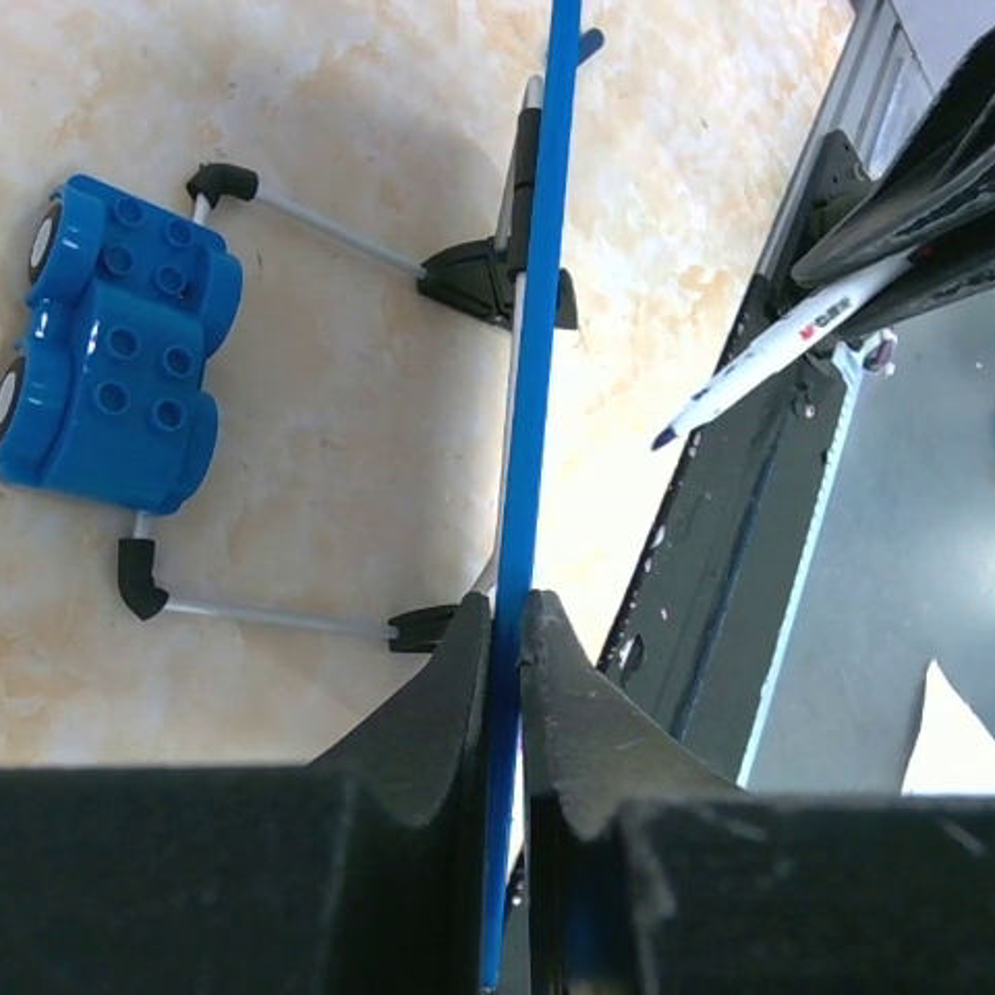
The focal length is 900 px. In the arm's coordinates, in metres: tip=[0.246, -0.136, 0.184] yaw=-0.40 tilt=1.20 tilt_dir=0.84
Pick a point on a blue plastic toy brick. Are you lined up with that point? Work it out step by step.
Blue plastic toy brick: at (108, 419)
Going straight down, the gripper lands at: (149, 644)
Gap right in the picture: about -0.031 m
Gap up in the picture: about 0.058 m
Picture right, in the arm's axes = (cos(yaw), sin(yaw)) = (cos(-0.40), sin(-0.40)) = (0.921, -0.389)
Picture up, in the arm's axes = (-sin(yaw), cos(yaw)) = (0.389, 0.921)
Move = gap right * picture right + gap up * picture up = -0.031 * (0.921, -0.389) + 0.058 * (0.389, 0.921) = (-0.006, 0.065) m
Goal = tip + move = (0.246, -0.136) + (-0.006, 0.065) = (0.240, -0.071) m
Distance to move = sqrt((-0.006)^2 + 0.065^2) = 0.065 m
Lined up (within 0.02 m)? 0.065 >= 0.02, so no
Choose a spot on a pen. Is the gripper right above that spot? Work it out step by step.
Pen: at (821, 311)
Going straight down, the gripper lands at: (149, 644)
Gap right in the picture: about 0.096 m
Gap up in the picture: about 0.079 m
Picture right, in the arm's axes = (cos(yaw), sin(yaw)) = (cos(-0.40), sin(-0.40)) = (0.921, -0.389)
Picture up, in the arm's axes = (-sin(yaw), cos(yaw)) = (0.389, 0.921)
Move = gap right * picture right + gap up * picture up = 0.096 * (0.921, -0.389) + 0.079 * (0.389, 0.921) = (0.119, 0.035) m
Goal = tip + move = (0.246, -0.136) + (0.119, 0.035) = (0.365, -0.101) m
Distance to move = sqrt(0.119^2 + 0.035^2) = 0.124 m
Lined up (within 0.02 m)? 0.124 >= 0.02, so no
